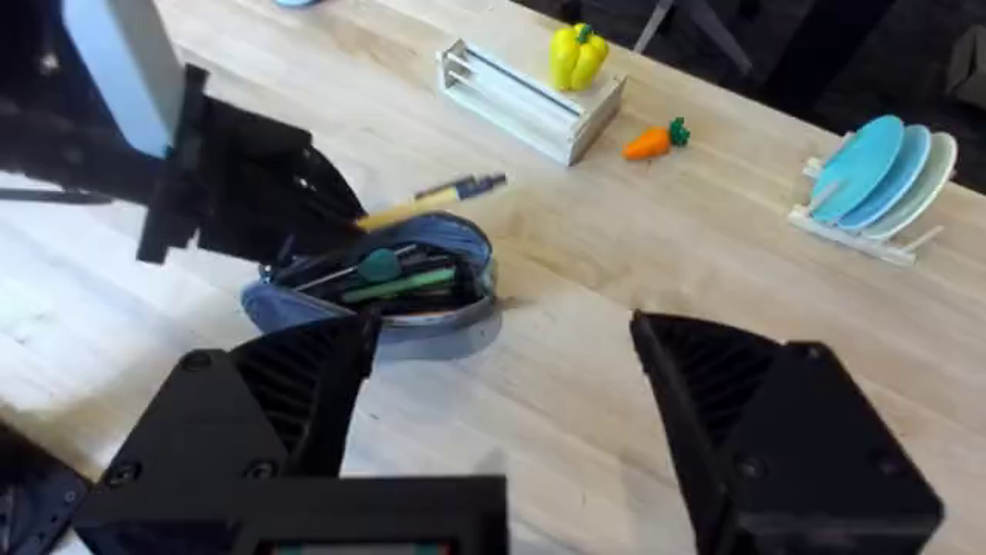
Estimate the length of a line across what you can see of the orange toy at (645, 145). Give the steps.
Real size ≈ 7.7 cm
Edges: (624, 155), (686, 129)
Apparent size = √((686 − 624)² + (155 − 129)²) = 67 px
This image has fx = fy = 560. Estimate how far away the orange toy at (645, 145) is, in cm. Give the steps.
Depth = focal length × real size / apparent size = 560 × 7.7 / 67 = 64.4 cm
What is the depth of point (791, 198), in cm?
62.9
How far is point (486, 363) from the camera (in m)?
0.553
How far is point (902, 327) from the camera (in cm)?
57.1
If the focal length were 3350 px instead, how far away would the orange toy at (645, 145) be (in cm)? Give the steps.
Depth = focal length × real size / apparent size = 3350 × 7.7 / 67 = 385.0 cm
